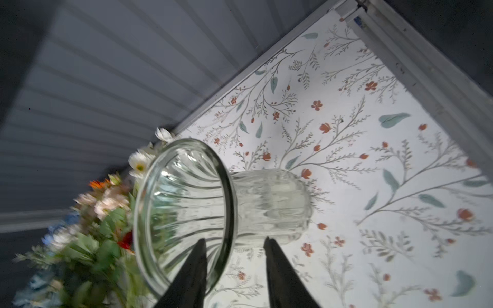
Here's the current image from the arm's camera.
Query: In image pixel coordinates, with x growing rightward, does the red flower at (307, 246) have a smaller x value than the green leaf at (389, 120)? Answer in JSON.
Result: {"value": "yes"}
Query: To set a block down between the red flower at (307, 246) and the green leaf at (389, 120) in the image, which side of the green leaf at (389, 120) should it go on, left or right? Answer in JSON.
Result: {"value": "left"}
